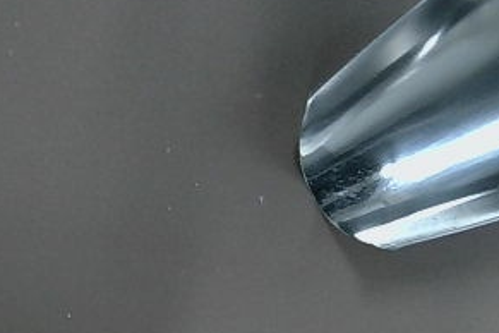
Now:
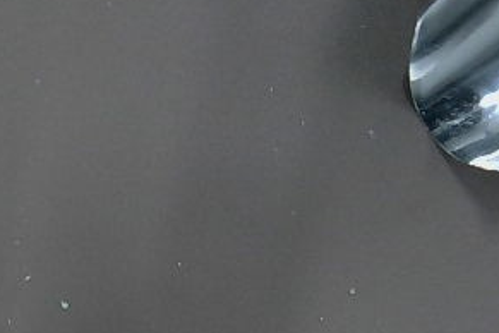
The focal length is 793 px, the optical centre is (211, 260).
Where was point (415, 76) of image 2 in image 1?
[308, 148]
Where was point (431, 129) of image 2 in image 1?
[318, 200]
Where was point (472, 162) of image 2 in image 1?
[355, 235]
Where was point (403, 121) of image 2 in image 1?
[293, 190]
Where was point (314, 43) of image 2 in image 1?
[212, 108]
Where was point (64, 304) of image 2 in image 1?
out of view
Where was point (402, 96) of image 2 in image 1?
[292, 166]
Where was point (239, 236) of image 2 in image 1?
[130, 291]
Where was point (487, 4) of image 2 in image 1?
[379, 84]
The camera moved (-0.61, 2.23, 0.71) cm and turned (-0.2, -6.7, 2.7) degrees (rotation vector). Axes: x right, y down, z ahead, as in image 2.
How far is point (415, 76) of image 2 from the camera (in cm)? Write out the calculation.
In image 1: (308, 148)
Lens distortion: small
With the camera's turn undone = (308, 148) rotated by (0.2, 6.7, -2.7) degrees = (398, 136)
Disparity in y = 136 - 76 = 60 px
Pixels from centre = 136 - 260 = -124 px
Depth = (focal length · move down - pixels from centre · move ahead) / disparity = (793 · 2.23 - (-124) · 0.71) / 60 = (1768.39 - (-88.04)) / 60 = 1856.43 / 60 = 30.9 cm
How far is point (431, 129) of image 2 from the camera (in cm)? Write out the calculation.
In image 1: (318, 200)
Lens distortion: small
With the camera's turn undone = (318, 200) rotated by (0.2, 6.7, -2.7) degrees = (411, 188)
Disparity in y = 188 - 129 = 59 px
Pixels from centre = 188 - 260 = -72 px
Depth = (focal length · move down - pixels from centre · move ahead) / disparity = (793 · 2.23 - (-72) · 0.71) / 59 = (1768.39 - (-51.12)) / 59 = 1819.51 / 59 = 30.8 cm
